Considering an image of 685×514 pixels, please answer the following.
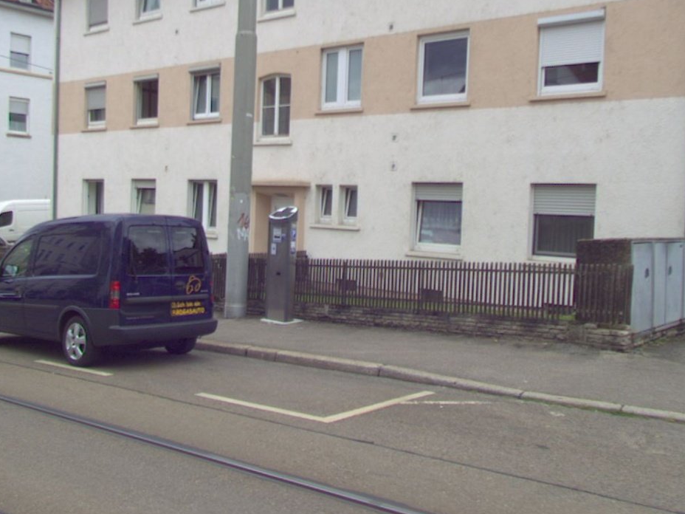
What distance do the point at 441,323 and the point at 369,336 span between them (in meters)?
0.99

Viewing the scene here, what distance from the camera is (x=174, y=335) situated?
8.50 m

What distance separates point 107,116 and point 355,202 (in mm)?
9239

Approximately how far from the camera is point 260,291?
40.2ft

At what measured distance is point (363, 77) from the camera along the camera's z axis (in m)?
15.6

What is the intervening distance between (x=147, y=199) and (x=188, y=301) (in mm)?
13068

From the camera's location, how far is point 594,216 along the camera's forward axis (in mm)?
12953

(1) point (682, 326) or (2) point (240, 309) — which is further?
(2) point (240, 309)

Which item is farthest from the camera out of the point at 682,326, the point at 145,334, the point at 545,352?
the point at 682,326

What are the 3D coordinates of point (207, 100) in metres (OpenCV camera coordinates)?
(-3.53, -3.97, 18.83)

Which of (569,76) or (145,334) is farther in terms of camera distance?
(569,76)

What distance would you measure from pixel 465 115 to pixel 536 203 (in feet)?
7.00

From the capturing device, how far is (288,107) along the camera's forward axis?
56.3 ft

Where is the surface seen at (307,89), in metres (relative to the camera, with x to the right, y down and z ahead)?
(-0.81, -3.70, 16.59)

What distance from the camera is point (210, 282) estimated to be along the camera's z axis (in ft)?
29.7

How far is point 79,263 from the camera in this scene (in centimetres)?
842

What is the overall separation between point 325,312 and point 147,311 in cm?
360

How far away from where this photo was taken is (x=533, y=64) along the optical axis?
13317mm

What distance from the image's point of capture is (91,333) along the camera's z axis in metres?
8.13

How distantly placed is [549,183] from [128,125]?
41.5ft

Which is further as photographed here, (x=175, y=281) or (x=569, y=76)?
(x=569, y=76)

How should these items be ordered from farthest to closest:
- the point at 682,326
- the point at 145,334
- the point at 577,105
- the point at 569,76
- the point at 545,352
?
the point at 569,76 → the point at 577,105 → the point at 682,326 → the point at 545,352 → the point at 145,334

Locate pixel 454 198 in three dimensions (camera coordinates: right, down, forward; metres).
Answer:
(2.16, -1.12, 14.52)
